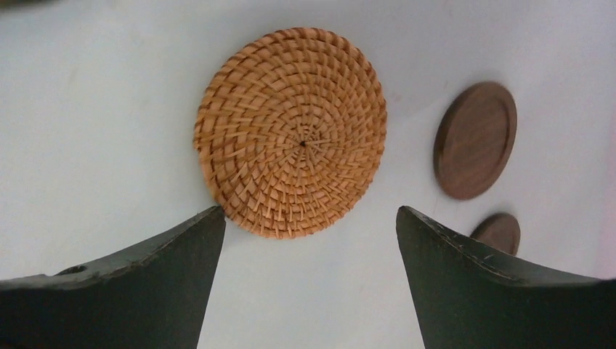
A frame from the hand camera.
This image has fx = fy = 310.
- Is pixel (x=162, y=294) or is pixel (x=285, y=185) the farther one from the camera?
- pixel (x=285, y=185)
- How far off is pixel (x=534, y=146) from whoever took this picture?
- 283 mm
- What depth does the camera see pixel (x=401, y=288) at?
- 243 mm
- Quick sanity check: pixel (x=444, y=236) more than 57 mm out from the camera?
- yes
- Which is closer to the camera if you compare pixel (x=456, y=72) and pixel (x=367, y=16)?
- pixel (x=367, y=16)
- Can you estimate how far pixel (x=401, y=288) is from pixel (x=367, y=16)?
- 194 mm
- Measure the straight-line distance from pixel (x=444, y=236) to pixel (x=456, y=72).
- 145 mm
